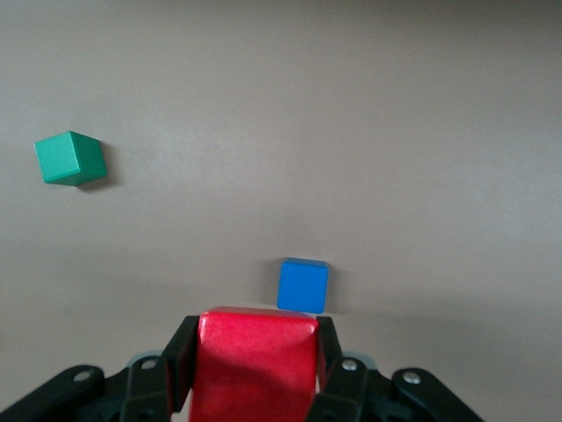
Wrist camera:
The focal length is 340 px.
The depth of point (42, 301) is forty-four centimetres.
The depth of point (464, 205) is thirty-eight centimetres.
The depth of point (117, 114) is forty-three centimetres.
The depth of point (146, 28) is forty-two centimetres.
